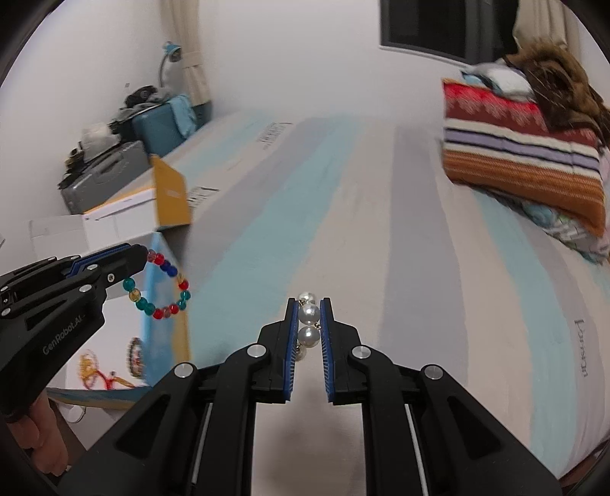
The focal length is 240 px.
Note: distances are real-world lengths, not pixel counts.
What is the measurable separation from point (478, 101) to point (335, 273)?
75.7 centimetres

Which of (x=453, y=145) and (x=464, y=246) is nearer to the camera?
(x=464, y=246)

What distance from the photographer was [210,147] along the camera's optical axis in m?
0.88

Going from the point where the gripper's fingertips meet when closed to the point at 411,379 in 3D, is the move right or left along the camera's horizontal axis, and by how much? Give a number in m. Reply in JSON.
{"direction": "right", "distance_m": 0.034}

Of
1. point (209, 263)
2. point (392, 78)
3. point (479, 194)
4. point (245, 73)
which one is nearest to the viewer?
point (209, 263)

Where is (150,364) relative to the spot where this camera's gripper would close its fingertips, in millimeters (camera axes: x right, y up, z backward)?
(-164, -80, -45)

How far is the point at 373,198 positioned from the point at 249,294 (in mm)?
390

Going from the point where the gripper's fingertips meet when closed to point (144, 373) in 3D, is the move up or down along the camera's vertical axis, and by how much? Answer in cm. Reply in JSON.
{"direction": "down", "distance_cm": 8.3}

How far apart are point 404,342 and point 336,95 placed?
3.631 feet

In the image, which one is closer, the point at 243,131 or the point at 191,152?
the point at 191,152

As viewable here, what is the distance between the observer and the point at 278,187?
622 millimetres

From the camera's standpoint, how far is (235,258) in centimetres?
42.2

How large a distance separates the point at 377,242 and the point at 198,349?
37.2cm

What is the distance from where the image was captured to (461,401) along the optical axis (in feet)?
0.15

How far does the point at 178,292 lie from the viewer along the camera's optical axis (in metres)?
0.32

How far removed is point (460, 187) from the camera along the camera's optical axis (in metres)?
0.64

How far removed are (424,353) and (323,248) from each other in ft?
0.84

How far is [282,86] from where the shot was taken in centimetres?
98.8

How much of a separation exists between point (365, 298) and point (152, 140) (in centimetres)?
116.0

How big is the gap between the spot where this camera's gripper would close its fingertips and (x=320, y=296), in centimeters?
23.4

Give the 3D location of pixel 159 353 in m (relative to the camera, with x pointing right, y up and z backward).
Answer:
(-0.169, -0.115, -0.201)

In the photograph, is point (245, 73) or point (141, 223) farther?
point (245, 73)

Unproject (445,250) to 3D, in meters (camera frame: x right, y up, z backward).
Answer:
(0.277, -0.004, -0.432)

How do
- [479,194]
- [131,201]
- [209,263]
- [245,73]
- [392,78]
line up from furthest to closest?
[245,73], [392,78], [479,194], [131,201], [209,263]

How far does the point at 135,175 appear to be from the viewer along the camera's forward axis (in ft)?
2.71

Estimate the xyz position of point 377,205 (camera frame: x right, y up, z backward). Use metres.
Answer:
(0.161, 0.108, -0.554)

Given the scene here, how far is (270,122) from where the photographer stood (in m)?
1.02
